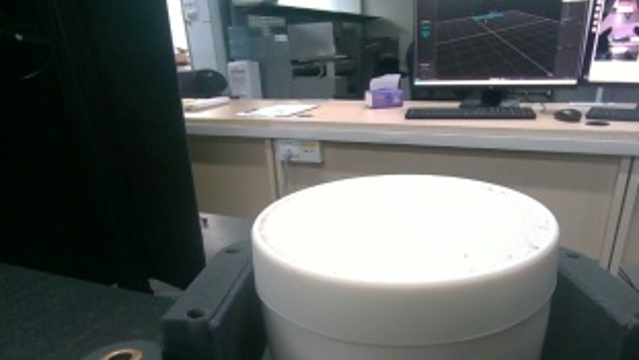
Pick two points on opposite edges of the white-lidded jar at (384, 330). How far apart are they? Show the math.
Real size ≈ 4.5 cm
Endpoints: (268, 330), (545, 330)
Size in pixels = 545 − 268 = 277 px
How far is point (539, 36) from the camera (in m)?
1.570
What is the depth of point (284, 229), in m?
0.075
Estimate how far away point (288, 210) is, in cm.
8.3
